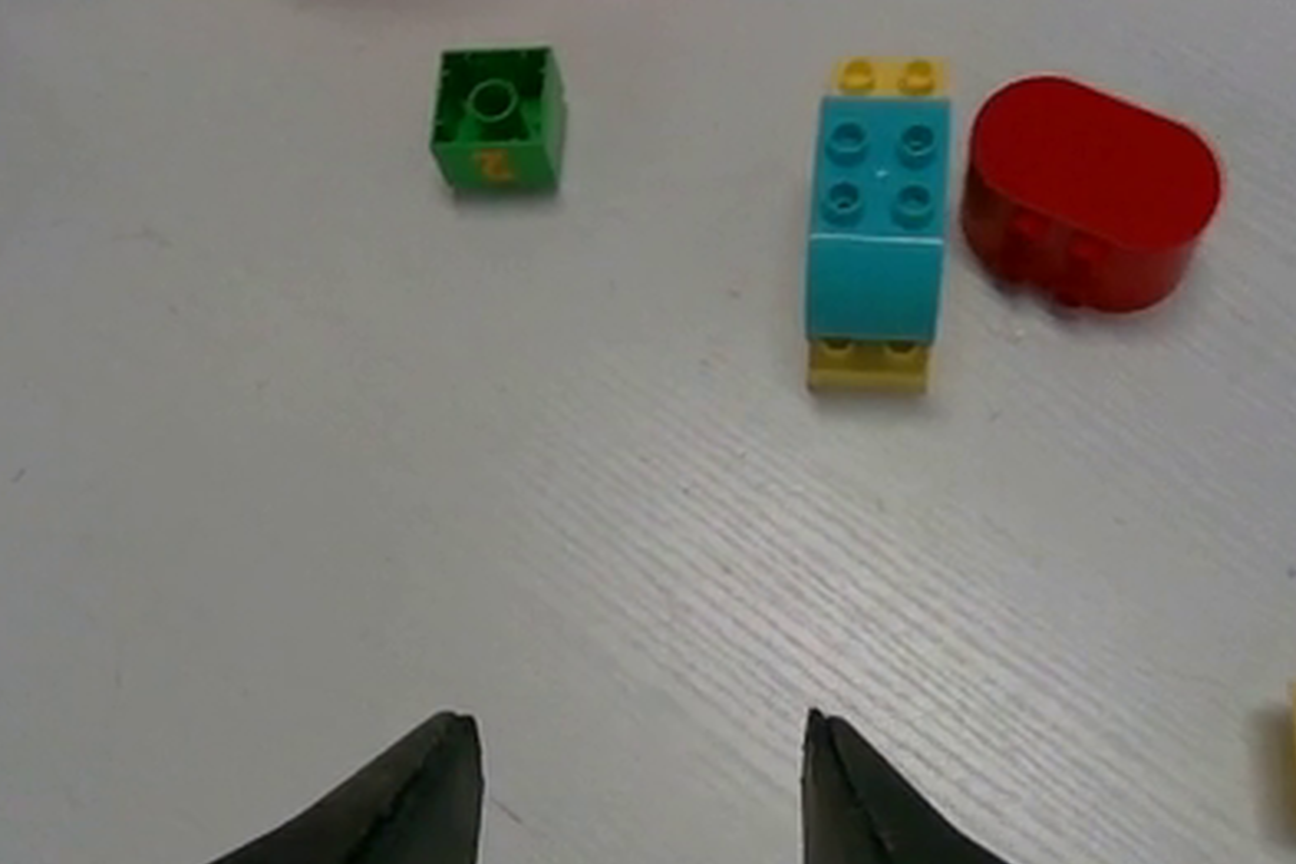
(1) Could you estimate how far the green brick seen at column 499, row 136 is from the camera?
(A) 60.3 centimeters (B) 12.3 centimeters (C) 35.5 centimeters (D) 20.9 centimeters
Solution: (C) 35.5 centimeters
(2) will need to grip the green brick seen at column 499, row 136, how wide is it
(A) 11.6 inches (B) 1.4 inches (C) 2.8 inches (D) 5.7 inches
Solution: (B) 1.4 inches
